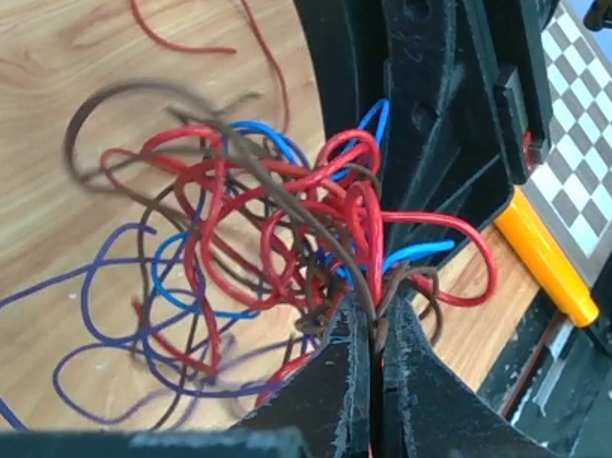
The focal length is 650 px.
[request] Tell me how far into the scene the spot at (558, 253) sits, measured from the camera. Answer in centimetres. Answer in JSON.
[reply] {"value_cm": 54.2}
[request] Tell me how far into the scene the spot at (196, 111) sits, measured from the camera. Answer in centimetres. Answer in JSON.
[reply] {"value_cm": 43.8}
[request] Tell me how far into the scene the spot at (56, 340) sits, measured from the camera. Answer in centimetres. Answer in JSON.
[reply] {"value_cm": 34.8}
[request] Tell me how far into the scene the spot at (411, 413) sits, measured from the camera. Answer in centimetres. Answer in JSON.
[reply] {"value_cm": 8.1}
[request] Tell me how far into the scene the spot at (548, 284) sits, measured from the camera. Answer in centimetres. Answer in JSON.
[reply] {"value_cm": 54.7}
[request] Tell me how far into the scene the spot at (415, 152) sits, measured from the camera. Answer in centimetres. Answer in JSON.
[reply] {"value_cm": 20.4}
